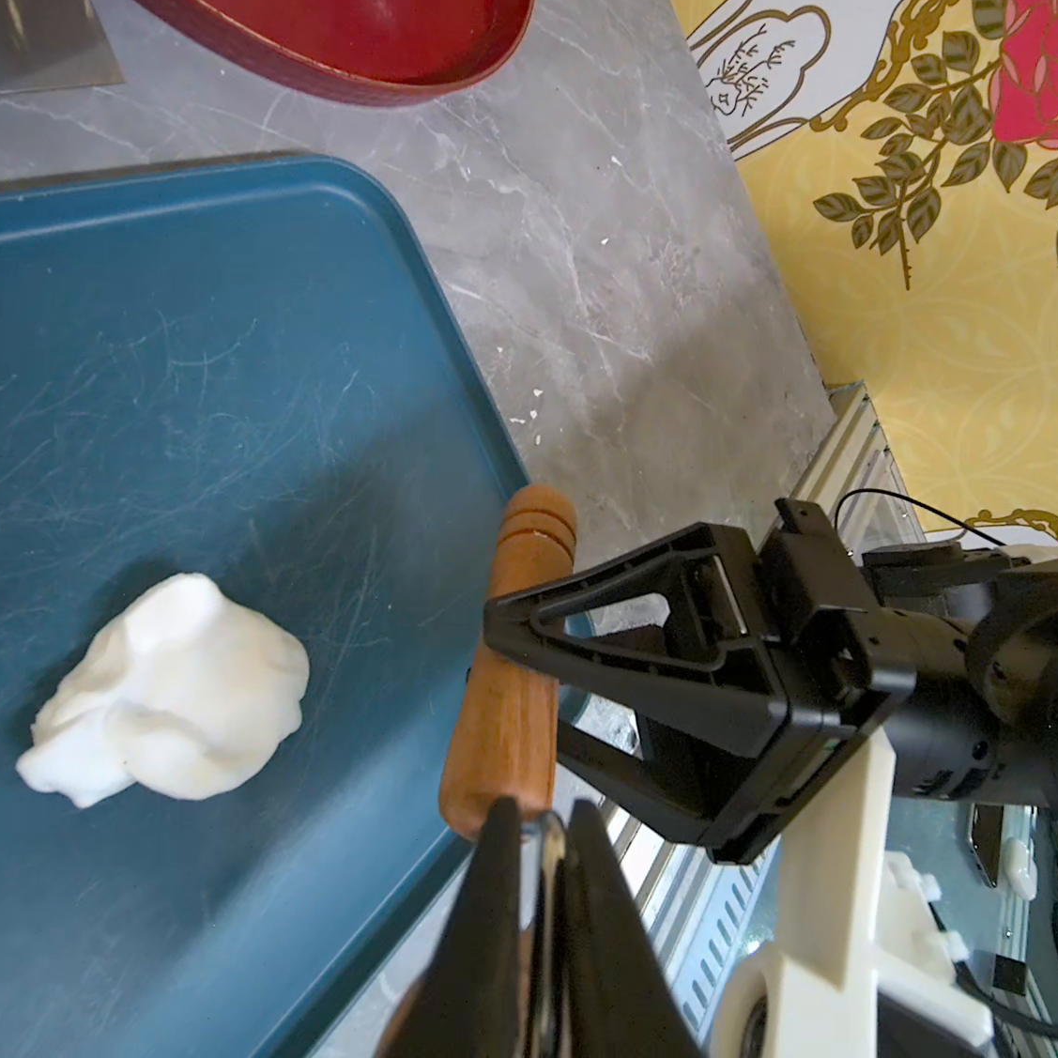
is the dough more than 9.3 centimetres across nope
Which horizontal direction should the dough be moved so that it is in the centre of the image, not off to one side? right
